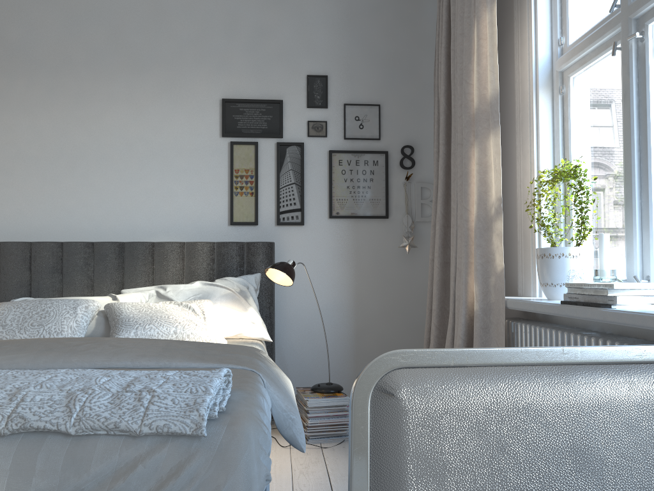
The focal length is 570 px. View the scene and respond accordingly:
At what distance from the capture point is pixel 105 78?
132 inches

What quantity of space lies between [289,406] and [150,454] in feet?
2.80

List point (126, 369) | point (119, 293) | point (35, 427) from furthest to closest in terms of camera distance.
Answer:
point (119, 293)
point (126, 369)
point (35, 427)

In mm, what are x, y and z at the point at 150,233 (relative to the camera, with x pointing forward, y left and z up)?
(3356, 1047, 135)

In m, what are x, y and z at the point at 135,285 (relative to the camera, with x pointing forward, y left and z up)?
(3.18, 1.08, -0.17)

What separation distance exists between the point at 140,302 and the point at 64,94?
1.37 metres

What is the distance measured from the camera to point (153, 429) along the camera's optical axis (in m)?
1.20

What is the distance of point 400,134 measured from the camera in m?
3.51

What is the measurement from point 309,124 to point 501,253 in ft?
5.10

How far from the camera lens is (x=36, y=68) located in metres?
3.33

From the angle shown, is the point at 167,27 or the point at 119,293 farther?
the point at 167,27

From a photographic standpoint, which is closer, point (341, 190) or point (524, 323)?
point (524, 323)

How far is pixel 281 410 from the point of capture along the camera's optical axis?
1.98 m

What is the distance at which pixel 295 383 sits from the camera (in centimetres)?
340

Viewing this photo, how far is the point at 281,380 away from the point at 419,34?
7.89 feet

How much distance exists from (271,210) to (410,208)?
861 millimetres

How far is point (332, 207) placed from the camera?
3450mm

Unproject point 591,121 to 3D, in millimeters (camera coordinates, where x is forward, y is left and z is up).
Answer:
(2325, -1087, 550)

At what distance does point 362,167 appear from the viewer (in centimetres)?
347

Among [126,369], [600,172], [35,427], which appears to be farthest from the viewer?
[600,172]

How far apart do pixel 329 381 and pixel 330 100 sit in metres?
1.68

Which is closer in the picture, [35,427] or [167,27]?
[35,427]

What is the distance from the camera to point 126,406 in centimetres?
125
